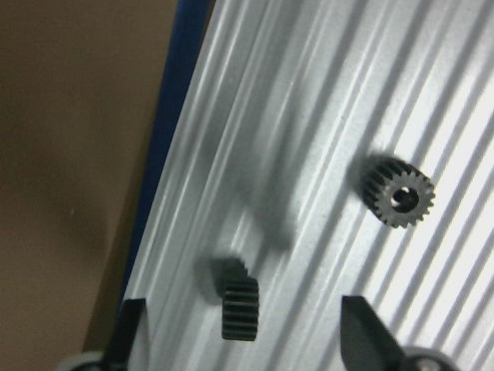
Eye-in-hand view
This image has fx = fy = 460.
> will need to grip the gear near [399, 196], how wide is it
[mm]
About 22 mm across.
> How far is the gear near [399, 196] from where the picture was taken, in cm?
Somewhere near 15.8 cm.
